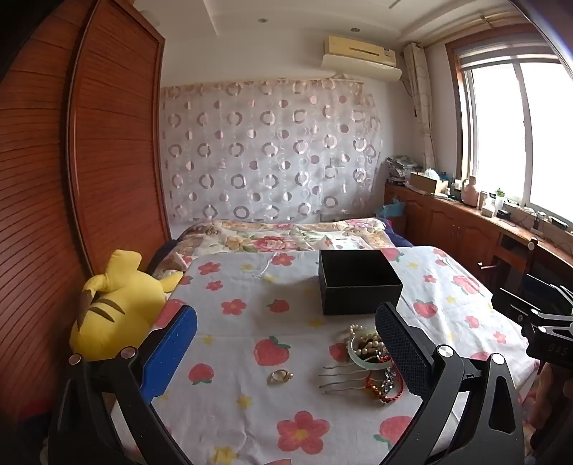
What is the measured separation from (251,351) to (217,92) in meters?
2.254

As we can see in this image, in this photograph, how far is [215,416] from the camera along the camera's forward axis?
17.6 centimetres

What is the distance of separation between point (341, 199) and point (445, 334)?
2.101 m

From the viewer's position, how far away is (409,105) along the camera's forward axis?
6.141 feet

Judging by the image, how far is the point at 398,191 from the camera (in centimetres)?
200.6

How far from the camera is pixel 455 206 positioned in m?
1.258

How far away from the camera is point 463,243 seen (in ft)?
3.887

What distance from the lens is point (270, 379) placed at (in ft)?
0.760

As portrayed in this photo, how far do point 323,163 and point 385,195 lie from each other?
799 mm

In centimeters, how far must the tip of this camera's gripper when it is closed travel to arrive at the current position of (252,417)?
16.4

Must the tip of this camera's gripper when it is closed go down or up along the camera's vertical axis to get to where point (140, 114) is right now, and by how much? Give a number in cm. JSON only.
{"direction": "up", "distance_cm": 71.7}

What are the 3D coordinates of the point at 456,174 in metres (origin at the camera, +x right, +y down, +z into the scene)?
(1.614, -0.661, 1.546)

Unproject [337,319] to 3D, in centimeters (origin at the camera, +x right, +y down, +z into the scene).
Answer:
(8.1, 12.1, 32.8)

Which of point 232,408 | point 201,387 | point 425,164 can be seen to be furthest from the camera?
point 425,164

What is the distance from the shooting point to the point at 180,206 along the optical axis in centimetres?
209.6

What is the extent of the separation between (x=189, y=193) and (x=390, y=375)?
226.2cm

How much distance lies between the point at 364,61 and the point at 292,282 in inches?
88.78

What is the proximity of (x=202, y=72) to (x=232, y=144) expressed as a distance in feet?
2.980

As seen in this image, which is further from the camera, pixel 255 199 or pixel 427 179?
pixel 255 199

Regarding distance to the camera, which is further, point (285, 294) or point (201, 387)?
point (285, 294)

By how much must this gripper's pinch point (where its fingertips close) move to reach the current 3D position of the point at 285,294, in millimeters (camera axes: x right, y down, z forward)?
(0, 58, 264)

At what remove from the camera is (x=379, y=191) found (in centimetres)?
223.7

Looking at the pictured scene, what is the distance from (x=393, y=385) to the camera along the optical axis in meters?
0.203

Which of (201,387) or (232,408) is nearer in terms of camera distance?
(232,408)

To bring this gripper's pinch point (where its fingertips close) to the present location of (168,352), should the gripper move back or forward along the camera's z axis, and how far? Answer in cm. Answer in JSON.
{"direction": "back", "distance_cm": 5.9}

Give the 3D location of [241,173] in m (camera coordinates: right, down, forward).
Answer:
(-0.434, -0.691, 2.057)

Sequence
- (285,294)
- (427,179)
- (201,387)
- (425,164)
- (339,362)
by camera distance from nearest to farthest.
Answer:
(201,387)
(339,362)
(285,294)
(427,179)
(425,164)
